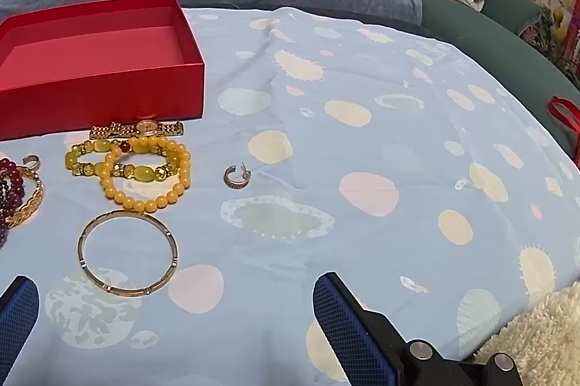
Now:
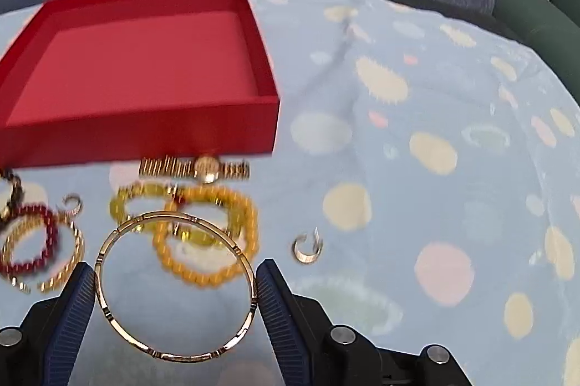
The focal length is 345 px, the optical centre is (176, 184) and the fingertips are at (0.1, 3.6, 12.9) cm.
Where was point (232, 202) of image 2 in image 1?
[169, 148]
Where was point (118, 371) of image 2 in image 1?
[74, 285]
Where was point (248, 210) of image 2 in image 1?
[183, 153]
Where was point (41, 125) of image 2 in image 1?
[9, 96]
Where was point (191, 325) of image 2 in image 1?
[138, 243]
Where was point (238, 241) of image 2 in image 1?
[175, 176]
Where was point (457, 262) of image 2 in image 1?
[381, 185]
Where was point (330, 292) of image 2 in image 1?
[263, 206]
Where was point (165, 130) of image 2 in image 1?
[111, 100]
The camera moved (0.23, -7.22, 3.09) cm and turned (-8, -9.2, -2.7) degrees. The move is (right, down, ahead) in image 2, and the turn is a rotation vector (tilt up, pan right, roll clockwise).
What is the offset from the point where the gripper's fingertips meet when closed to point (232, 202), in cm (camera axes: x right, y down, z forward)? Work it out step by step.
In image 1: (169, 148)
Lens distortion: small
Without the rotation = (169, 148) rotated by (8, 9.2, 2.7) degrees = (228, 99)
Parallax in y = 99 - 202 = -103 px
Pixels from centre = 99 - 184 = -85 px
Depth = (focal length * move down - pixels from centre * move ahead) / parallax = (345 * (-7.22) - (-85) * 3.09) / (-103) = (-2490.9 - (-262.65)) / (-103) = -2228.25 / (-103) = 21.6 cm
Right of the camera = (x - centre x) * depth / focal length = (232 - 176) * 21.6 / 345 = 3.5 cm
Down from the camera = (y - centre y) * depth / focal length = (202 - 184) * 21.6 / 345 = 1.1 cm
Offset = (right, down, depth) - fingertips = (3.5, 1.1, 21.6) - (0.1, 3.6, 12.9) = (3.4, -2.5, 8.7) cm
Would closing now pinch that exact spot? no
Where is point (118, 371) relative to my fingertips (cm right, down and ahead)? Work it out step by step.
In image 1: (74, 285)
Lens distortion: too large to triangulate
Depth by eye ≈ 16.3 cm
Right of the camera ≈ -3.1 cm
Down from the camera ≈ 10.0 cm
Offset = (right, down, depth) - fingertips = (-3.1, 10.0, 16.3) - (0.1, 3.6, 12.9) = (-3.2, 6.4, 3.4) cm
Would closing now pinch that exact spot? no
